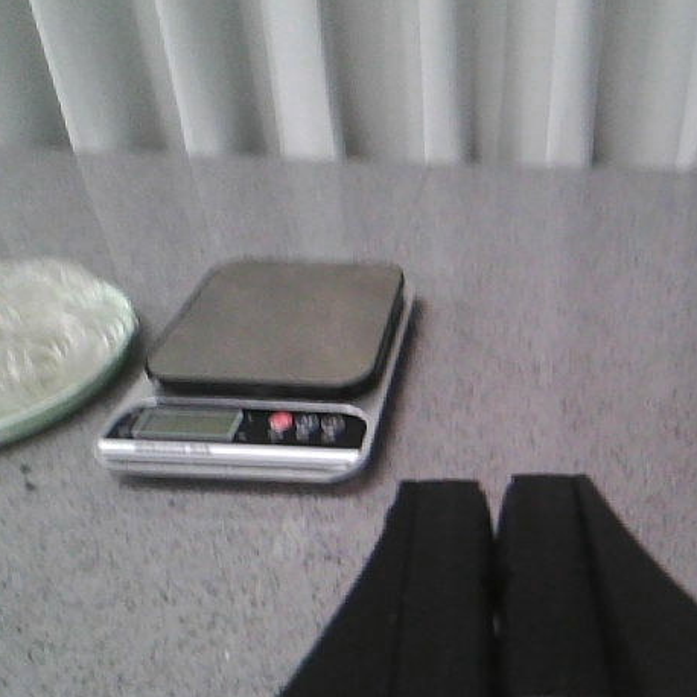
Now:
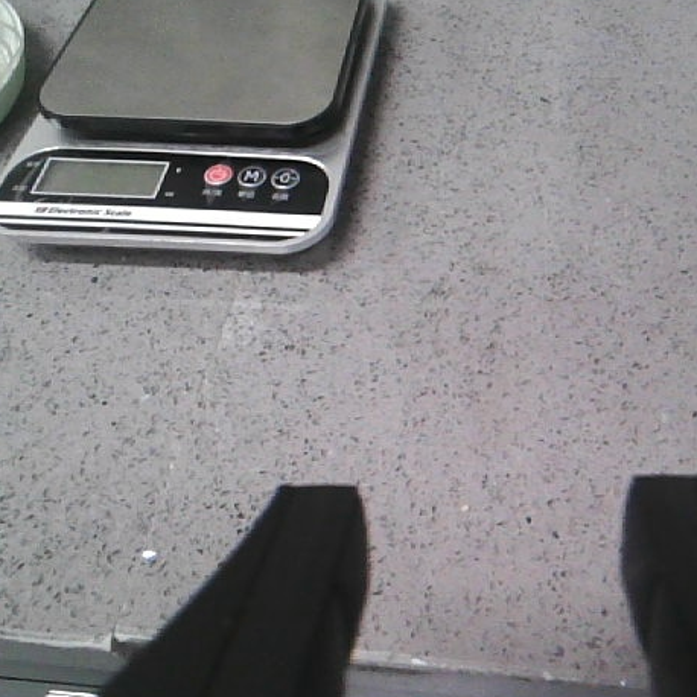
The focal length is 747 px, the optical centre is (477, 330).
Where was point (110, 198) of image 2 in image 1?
[194, 437]
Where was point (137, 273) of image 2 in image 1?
[207, 498]
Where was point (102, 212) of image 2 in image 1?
[188, 448]
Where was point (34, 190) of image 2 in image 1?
[134, 431]
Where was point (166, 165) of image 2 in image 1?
[240, 413]
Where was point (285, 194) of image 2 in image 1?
[332, 436]
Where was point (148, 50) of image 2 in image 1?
[233, 330]
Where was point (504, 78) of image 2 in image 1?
[502, 351]
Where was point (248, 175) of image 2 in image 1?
[304, 420]
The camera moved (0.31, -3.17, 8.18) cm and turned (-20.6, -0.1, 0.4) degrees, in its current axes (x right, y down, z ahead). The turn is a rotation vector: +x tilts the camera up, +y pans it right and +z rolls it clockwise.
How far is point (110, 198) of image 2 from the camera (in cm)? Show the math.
Same point in image 1: (194, 437)
Lens distortion: small
With the camera's turn undone = (194, 437) rotated by (20.6, 0.1, -0.4) degrees = (192, 167)
Shift in x = 192 - 110 = 82 px
Pixels from centre = 192 - 477 = -285 px
Depth = (focal length * move right - pixels from centre * move ahead) / shift = (747 * 0.31 - (-285) * 8.18) / 82 = (231.57 - (-2331.3)) / 82 = 2562.87 / 82 = 31.3 cm
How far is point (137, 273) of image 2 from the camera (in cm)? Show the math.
Same point in image 1: (207, 498)
Lens distortion: small
With the camera's turn undone = (207, 498) rotated by (20.6, 0.1, -0.4) degrees = (213, 228)
Shift in x = 213 - 137 = 76 px
Pixels from centre = 213 - 477 = -264 px
Depth = (focal length * move right - pixels from centre * move ahead) / shift = (747 * 0.31 - (-264) * 8.18) / 76 = (231.57 - (-2159.52)) / 76 = 2391.09 / 76 = 31.5 cm
